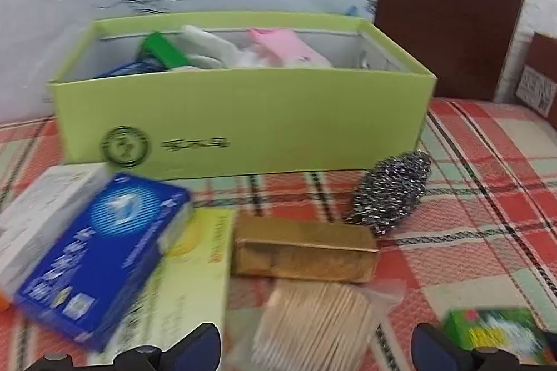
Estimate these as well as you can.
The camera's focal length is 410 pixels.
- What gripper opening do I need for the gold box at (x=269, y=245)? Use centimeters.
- I'd put it at 3.4 centimeters.
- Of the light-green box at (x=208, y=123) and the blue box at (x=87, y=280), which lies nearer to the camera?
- the blue box
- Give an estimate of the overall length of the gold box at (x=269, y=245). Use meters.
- I'd put the gold box at (x=269, y=245) at 0.082 meters.
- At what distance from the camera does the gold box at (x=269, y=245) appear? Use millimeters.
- 228 millimeters from the camera.
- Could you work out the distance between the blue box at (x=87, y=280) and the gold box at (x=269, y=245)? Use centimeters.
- I get 10.1 centimeters.
